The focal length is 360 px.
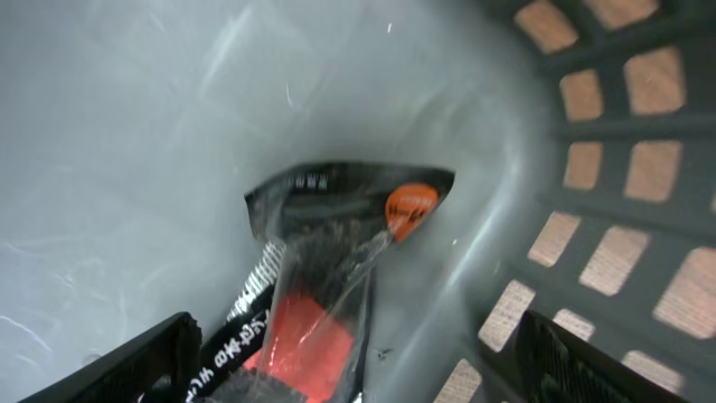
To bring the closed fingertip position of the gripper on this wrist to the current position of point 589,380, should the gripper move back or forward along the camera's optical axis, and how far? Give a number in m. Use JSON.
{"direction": "back", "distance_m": 0.030}

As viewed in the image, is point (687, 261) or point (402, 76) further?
point (402, 76)

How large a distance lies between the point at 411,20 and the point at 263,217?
3.52 inches

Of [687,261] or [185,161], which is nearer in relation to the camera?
[687,261]

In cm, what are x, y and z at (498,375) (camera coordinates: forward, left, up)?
(12.6, -4.9, -6.0)

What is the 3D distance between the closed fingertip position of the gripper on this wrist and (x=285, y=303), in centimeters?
2.7

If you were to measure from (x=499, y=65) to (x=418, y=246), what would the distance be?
0.257 ft

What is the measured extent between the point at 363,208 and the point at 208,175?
0.057m

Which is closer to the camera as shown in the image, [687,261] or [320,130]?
[687,261]

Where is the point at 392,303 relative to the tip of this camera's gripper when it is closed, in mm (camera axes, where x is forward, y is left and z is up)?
(57, -15, -9)

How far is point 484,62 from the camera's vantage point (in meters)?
0.141

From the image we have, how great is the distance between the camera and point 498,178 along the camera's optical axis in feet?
0.502

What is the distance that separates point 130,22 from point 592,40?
146 mm

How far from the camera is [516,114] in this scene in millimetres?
147

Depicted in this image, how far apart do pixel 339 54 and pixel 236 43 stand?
0.035 m

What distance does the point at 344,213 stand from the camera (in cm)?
11.0

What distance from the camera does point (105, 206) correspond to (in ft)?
0.391

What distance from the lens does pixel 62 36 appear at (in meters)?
0.109

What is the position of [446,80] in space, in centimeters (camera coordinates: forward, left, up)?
(14.1, -3.4, 4.8)

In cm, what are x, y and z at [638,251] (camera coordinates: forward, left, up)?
(10.9, -8.5, -1.5)

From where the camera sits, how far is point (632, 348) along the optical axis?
0.098 m

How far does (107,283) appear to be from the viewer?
0.123m

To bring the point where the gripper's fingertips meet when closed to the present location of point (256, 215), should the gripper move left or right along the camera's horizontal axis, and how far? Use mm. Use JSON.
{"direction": "left", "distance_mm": 34}

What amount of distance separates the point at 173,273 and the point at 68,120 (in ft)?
0.194

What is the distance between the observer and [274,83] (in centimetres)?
12.6
